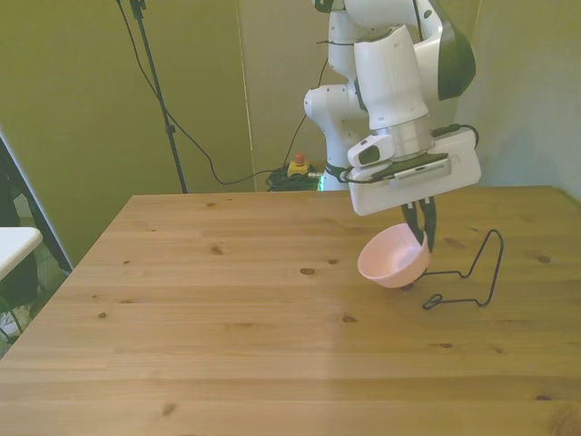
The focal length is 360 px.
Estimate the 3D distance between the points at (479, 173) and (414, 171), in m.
0.10
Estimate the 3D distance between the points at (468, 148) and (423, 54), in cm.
15.6
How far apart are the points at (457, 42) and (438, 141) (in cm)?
14.3
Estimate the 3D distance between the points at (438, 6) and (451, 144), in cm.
24.6
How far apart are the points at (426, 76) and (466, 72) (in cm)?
5.6
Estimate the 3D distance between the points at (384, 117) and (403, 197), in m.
0.13
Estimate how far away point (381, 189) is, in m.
0.55
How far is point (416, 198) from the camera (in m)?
0.56
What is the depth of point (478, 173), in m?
0.54
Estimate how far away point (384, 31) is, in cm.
47.6
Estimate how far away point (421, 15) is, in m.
0.60
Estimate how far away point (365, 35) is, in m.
0.49
